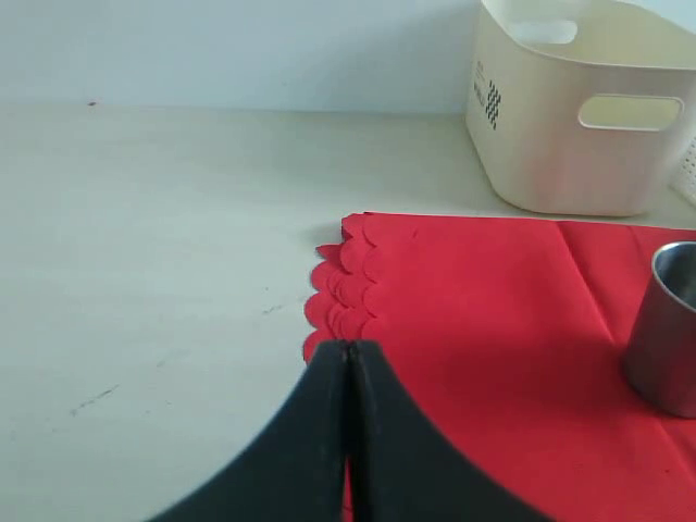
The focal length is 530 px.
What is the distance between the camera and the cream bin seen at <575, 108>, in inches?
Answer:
16.8 inches
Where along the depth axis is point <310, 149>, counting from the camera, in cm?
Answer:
57.7 centimeters
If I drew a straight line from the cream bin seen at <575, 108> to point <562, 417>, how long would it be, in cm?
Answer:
24.5 centimeters
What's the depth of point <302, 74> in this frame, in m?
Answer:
0.632 meters
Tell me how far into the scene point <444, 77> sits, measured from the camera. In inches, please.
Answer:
25.0 inches
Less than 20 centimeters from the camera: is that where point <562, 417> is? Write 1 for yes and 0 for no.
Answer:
0
